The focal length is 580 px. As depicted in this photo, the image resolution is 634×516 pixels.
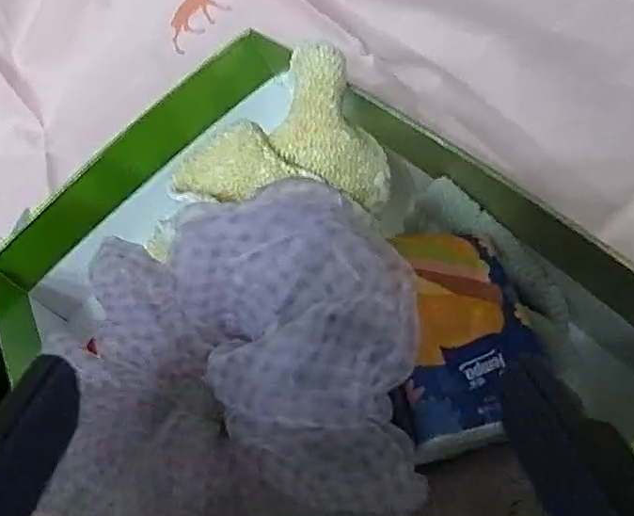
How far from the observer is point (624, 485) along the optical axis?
0.235 ft

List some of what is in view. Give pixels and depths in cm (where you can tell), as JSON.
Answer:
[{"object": "green box", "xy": [575, 238], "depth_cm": 16.9}, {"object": "orange-blue tissue pack", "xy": [470, 332], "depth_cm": 17.0}, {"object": "purple mesh puff", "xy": [264, 391]}]

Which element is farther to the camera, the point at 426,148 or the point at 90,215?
the point at 90,215

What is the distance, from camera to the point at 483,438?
0.511 ft

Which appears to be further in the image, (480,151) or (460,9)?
(460,9)

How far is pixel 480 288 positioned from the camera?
0.183 m

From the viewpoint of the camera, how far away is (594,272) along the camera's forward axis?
17.2 cm

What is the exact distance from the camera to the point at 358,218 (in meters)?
0.139

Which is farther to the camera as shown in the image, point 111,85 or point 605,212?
point 111,85

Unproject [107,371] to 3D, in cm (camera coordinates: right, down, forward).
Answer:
(-5.6, 3.1, 14.7)

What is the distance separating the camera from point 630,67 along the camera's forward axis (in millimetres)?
281

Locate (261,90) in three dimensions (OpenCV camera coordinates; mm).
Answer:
(-31, -94, 317)

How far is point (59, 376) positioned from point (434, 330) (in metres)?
0.108

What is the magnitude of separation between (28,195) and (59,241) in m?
0.167

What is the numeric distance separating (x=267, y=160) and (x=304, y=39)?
0.199 meters

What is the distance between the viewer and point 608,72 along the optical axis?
285 mm

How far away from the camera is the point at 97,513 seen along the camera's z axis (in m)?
0.128
